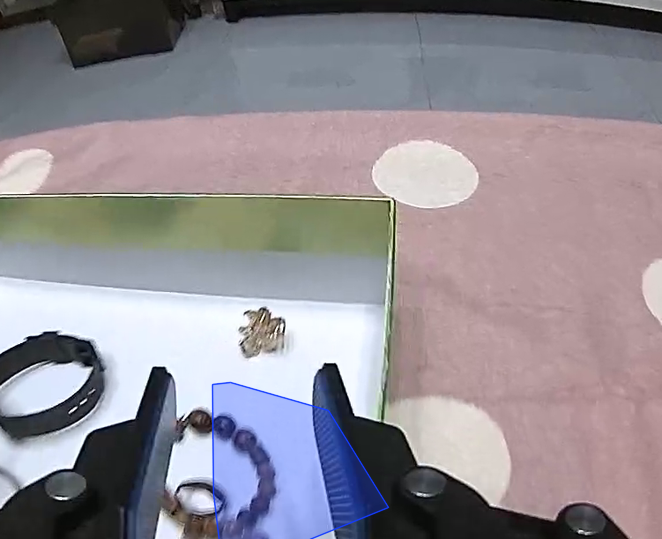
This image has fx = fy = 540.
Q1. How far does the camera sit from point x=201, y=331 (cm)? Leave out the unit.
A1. 27.9

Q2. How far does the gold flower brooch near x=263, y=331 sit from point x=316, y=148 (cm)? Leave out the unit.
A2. 17.0

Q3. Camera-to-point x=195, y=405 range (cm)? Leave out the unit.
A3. 25.0

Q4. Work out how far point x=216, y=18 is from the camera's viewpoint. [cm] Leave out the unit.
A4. 169.7

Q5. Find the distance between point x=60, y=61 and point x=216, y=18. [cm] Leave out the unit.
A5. 57.4

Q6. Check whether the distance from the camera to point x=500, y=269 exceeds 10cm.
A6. Yep.

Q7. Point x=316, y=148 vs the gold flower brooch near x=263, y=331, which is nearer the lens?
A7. gold flower brooch near x=263, y=331

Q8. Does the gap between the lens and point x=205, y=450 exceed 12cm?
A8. Yep.

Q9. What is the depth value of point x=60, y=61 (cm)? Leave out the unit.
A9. 162.5

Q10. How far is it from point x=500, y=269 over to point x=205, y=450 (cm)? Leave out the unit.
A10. 18.5

